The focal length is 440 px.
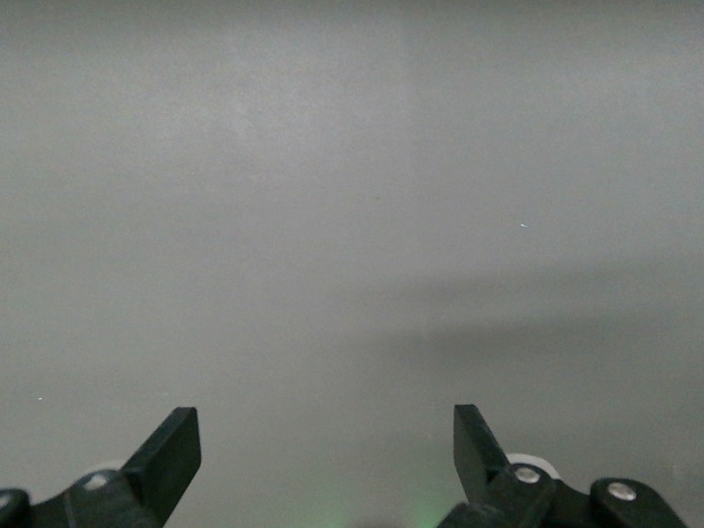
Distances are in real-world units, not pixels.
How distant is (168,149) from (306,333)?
30.1cm

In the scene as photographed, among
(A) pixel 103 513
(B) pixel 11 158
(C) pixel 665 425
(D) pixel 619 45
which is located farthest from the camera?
(C) pixel 665 425

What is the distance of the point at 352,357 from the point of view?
61.0 cm

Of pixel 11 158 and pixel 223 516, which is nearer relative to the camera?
pixel 11 158

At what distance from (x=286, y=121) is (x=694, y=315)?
604 mm

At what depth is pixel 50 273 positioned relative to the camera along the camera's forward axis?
59.8 centimetres

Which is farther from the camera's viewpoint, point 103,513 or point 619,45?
point 619,45

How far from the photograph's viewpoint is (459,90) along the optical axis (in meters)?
0.539

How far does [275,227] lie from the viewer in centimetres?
57.8

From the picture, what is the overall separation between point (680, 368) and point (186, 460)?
0.694 metres

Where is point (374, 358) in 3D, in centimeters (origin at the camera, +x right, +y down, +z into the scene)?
(3.1, 13.2, 60.9)

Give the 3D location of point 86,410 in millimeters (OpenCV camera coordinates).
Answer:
(-390, 214, 636)

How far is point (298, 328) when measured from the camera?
1.980 feet

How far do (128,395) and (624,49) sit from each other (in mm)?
802

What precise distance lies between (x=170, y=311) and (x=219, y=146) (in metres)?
0.236

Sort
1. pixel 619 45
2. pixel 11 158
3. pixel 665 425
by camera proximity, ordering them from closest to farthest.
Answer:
pixel 619 45 < pixel 11 158 < pixel 665 425

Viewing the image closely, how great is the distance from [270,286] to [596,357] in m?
0.461

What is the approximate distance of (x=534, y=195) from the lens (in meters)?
0.561

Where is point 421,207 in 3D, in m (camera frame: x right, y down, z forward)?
(0.090, -0.074, 0.567)

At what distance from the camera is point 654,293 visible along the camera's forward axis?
58.1 cm

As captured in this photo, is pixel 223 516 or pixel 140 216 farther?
pixel 223 516

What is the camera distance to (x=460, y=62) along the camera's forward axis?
53.2cm

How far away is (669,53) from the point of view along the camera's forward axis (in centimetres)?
52.4
